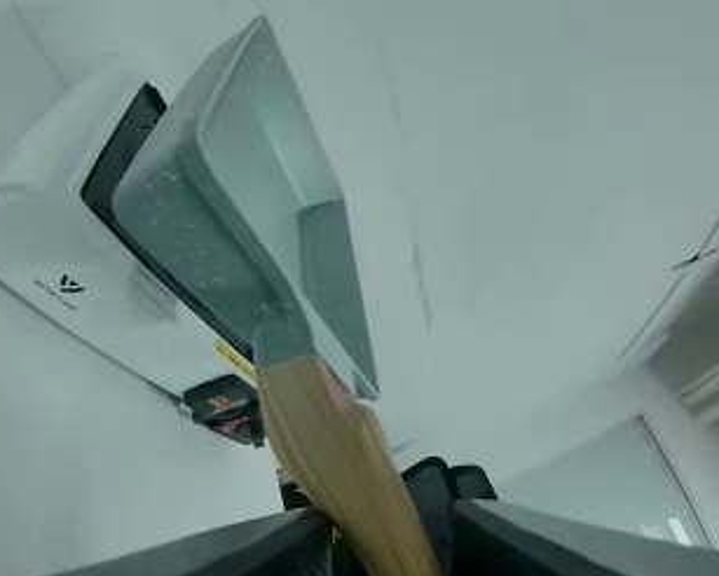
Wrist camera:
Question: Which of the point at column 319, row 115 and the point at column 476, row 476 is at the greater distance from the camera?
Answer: the point at column 476, row 476

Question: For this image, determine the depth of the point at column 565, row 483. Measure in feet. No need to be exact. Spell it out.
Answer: six feet

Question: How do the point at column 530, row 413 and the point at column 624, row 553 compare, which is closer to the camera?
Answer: the point at column 624, row 553

